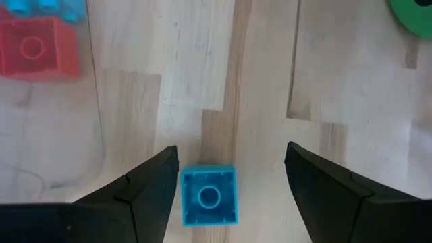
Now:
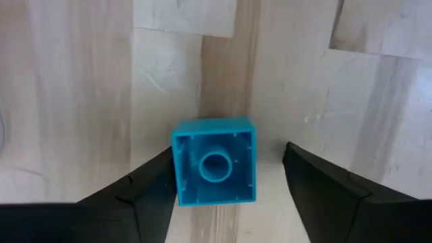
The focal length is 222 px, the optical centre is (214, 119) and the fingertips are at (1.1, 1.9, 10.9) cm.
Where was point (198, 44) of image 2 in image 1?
[199, 115]
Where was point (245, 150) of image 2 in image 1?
[229, 185]
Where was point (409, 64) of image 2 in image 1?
[342, 129]
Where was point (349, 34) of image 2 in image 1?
[299, 107]
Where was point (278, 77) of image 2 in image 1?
[253, 137]
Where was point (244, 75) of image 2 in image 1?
[230, 135]
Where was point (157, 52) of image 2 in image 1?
[172, 119]
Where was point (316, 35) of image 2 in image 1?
[277, 109]
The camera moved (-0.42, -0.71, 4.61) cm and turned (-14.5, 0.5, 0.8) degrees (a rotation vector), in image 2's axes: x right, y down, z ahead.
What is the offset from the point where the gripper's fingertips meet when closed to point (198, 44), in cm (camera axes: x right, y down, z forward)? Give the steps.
Match in image 1: (199, 115)
Lens distortion: small
Corrected for the turn = (199, 115) rotated by (14.5, -0.5, -0.8) degrees = (196, 58)
Shift in y = 58 - 44 = 14 px
Pixels from centre = 58 - 119 = -61 px
Depth = (focal length · move down - pixels from centre · move ahead) / shift = (222 · (-0.71) - (-61) · 4.61) / 14 = (-157.62 - (-281.21)) / 14 = 123.59 / 14 = 8.8 cm
Right of the camera = (x - centre x) · depth / focal length = (198 - 214) · 8.8 / 222 = -0.6 cm
Down from the camera = (y - centre y) · depth / focal length = (44 - 119) · 8.8 / 222 = -3.0 cm
Offset = (right, down, depth) - fingertips = (-0.6, -3.0, 8.8) - (1.1, 1.9, 10.9) = (-1.7, -4.9, -2.1) cm
Between the fingers? no
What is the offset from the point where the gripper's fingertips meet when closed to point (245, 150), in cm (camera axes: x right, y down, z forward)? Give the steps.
Match in image 1: (229, 185)
Lens distortion: small
Corrected for the turn = (229, 185) rotated by (14.5, -0.5, -0.8) degrees = (227, 127)
Shift in y = 127 - 150 = -23 px
Pixels from centre = 127 - 119 = 8 px
Depth = (focal length · move down - pixels from centre · move ahead) / shift = (222 · (-0.71) - 8 · 4.61) / (-23) = (-157.62 - 36.88) / (-23) = -194.5 / (-23) = 8.5 cm
Right of the camera = (x - centre x) · depth / focal length = (245 - 214) · 8.5 / 222 = 1.2 cm
Down from the camera = (y - centre y) · depth / focal length = (150 - 119) · 8.5 / 222 = 1.2 cm
Offset = (right, down, depth) - fingertips = (1.2, 1.2, 8.5) - (1.1, 1.9, 10.9) = (0.1, -0.7, -2.4) cm
Between the fingers? maybe
